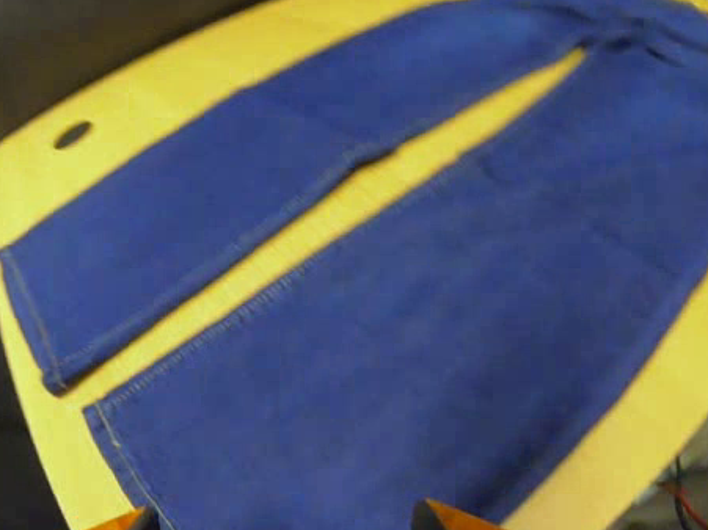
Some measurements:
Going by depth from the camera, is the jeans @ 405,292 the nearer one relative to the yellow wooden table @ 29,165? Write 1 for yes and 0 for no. 1
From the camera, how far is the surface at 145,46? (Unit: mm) 578 millimeters
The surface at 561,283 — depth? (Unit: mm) 267 millimeters
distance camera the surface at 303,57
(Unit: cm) 50.1 centimeters
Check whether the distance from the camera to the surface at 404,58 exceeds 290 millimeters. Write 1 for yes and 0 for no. 1
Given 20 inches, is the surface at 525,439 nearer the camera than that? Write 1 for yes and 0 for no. 1
